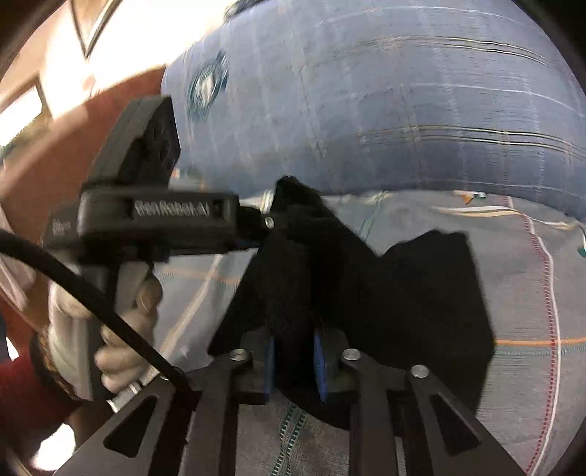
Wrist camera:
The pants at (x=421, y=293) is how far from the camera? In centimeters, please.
13.0 cm

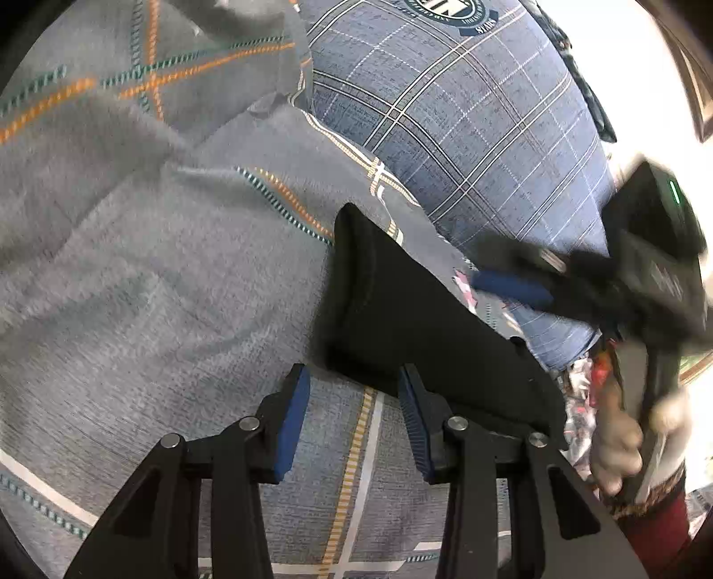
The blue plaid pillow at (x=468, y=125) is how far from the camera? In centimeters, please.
32.2 cm

